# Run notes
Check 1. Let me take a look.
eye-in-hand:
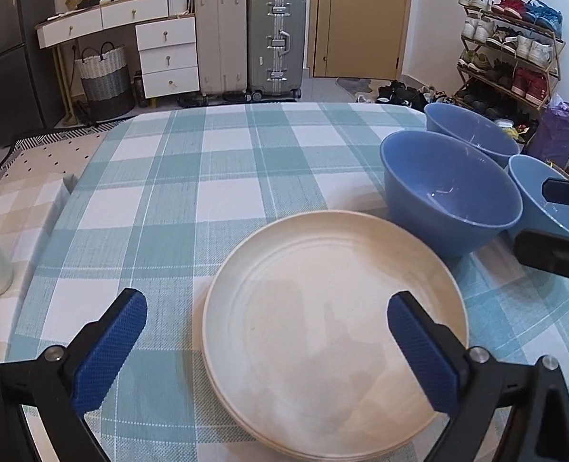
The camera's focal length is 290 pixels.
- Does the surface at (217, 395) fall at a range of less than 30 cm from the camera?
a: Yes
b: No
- a
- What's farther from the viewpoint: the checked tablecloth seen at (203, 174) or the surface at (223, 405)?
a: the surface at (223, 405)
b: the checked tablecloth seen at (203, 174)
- b
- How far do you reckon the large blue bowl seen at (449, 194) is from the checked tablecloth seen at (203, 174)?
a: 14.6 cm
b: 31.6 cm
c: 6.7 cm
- b
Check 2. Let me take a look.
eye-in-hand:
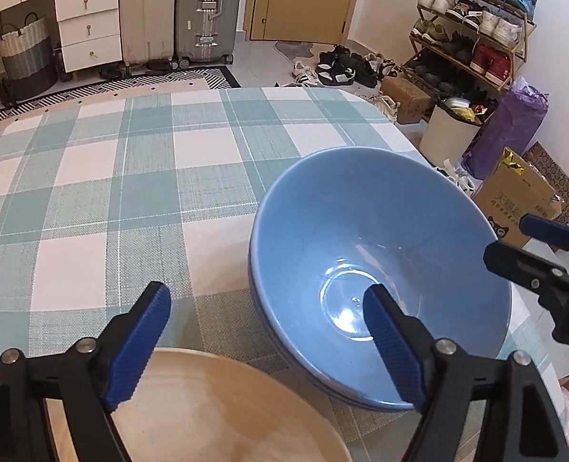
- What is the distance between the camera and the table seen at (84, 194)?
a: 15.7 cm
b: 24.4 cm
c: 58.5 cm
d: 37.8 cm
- b
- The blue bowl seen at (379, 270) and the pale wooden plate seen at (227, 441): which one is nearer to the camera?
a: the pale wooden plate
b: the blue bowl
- a
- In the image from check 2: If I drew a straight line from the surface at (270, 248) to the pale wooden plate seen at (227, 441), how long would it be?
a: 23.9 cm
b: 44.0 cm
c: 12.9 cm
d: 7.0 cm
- c
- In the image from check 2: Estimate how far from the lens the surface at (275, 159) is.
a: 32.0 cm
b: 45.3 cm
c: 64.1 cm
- a
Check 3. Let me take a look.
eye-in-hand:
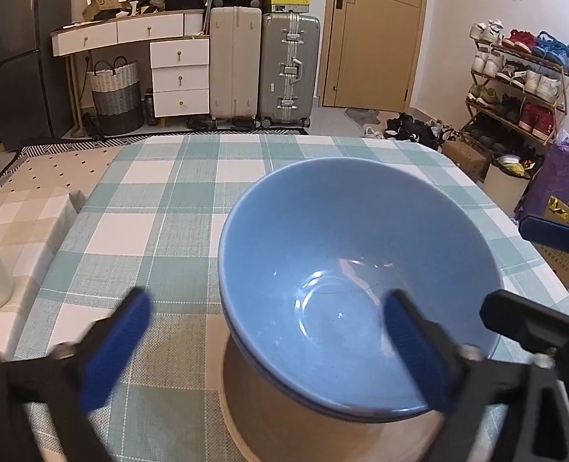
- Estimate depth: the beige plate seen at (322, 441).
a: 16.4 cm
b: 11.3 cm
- a
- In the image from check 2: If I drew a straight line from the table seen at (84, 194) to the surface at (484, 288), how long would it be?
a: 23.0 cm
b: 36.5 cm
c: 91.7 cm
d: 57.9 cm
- b
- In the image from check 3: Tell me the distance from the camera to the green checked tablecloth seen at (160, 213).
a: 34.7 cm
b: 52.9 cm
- a
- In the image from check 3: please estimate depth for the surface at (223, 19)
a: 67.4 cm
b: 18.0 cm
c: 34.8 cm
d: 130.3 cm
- d
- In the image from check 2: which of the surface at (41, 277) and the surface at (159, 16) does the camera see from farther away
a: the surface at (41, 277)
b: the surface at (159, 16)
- b
